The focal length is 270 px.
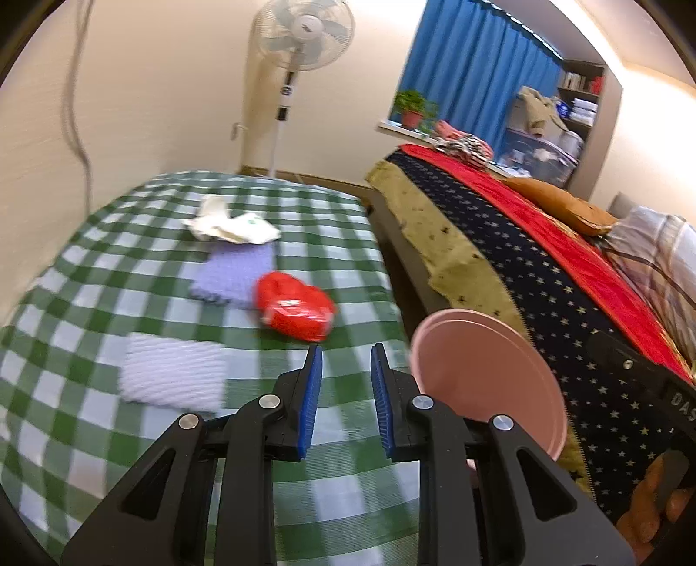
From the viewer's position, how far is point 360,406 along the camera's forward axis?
0.641ft

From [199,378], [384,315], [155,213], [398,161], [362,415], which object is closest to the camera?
[199,378]

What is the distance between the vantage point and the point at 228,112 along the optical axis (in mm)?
865

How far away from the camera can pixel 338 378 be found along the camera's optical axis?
214mm

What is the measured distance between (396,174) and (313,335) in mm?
888

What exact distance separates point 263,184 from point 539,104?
2.512 meters

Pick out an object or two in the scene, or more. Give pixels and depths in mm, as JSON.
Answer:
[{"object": "red wrapper", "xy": [297, 310], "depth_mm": 231}]

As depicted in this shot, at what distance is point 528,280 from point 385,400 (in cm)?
40.0

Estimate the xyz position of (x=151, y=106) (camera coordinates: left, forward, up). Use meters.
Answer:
(0.399, 0.339, 0.360)

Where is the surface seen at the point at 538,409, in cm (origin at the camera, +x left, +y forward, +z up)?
(-27.6, 28.5, -18.1)

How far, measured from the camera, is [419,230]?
0.731 metres

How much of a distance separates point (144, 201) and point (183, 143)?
34.6 cm

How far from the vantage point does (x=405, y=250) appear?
0.813m

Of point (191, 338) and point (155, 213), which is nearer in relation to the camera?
point (191, 338)

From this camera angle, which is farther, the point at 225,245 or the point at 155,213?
the point at 155,213

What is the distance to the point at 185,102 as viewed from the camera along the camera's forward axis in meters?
0.486

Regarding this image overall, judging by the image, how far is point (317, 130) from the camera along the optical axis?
1.329 metres

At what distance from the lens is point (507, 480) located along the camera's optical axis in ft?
0.136
